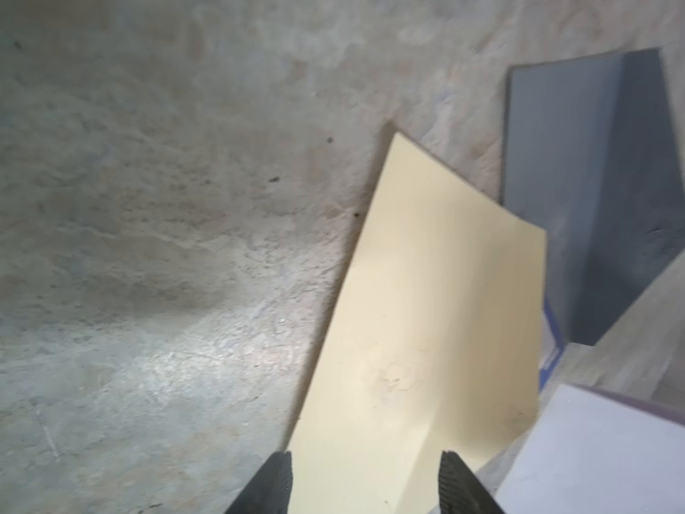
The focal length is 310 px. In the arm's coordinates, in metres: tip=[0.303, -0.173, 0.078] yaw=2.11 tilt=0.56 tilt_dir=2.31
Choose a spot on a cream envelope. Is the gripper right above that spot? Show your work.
Cream envelope: pixel (426, 379)
Where the gripper would land: (288, 358)
Gap right in the picture ≈ 0.090 m
Gap up in the picture ≈ -0.044 m
Picture right, in the arm's axes = (cos(yaw), sin(yaw)) = (cos(2.11), sin(2.11)) = (-0.513, 0.858)
Picture up, in the arm's axes = (-sin(yaw), cos(yaw)) = (-0.858, -0.513)
Move = gap right · picture right + gap up · picture up = 0.090 · (-0.513, 0.858) + (-0.044) · (-0.858, -0.513) = (-0.008, 0.100) m
Target = tip + move = (0.303, -0.173) + (-0.008, 0.100) = (0.295, -0.073) m
Distance to move = √((-0.008)² + 0.100²) = 0.100 m
Lined up (within 0.02 m)? 0.100 ≥ 0.02, so no
